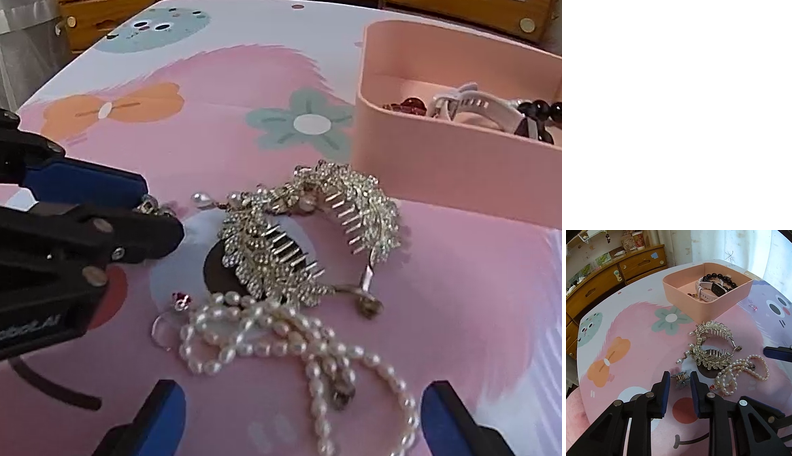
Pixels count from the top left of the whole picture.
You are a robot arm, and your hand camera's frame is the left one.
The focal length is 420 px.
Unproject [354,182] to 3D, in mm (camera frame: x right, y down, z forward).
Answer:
(31, -20, 177)

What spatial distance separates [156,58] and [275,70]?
102mm

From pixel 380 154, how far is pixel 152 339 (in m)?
0.12

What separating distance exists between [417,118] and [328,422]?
119mm

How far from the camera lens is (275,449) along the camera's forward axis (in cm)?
11.8

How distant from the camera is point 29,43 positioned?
0.95 metres

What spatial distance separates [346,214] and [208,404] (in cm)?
9.3

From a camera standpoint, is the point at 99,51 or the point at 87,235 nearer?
the point at 87,235

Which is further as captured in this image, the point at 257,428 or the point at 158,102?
the point at 158,102

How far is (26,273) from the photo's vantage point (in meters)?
0.08

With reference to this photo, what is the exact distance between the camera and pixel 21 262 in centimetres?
8.4

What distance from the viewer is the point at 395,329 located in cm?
14.6

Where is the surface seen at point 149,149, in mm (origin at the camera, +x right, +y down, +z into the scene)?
(-74, -45, 223)

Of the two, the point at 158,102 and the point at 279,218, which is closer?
the point at 279,218

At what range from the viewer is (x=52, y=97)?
0.919 feet

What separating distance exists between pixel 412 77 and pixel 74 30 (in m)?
1.05

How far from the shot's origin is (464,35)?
234 mm

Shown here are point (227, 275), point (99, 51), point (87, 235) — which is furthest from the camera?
point (99, 51)

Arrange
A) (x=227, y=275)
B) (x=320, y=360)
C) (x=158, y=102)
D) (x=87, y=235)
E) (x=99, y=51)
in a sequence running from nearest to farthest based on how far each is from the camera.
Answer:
(x=87, y=235) < (x=320, y=360) < (x=227, y=275) < (x=158, y=102) < (x=99, y=51)

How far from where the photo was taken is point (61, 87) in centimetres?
29.0

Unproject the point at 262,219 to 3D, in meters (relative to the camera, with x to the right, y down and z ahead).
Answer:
(-0.008, -0.003, 0.173)

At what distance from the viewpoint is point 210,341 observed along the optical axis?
14.3 cm

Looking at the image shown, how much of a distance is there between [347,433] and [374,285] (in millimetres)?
60
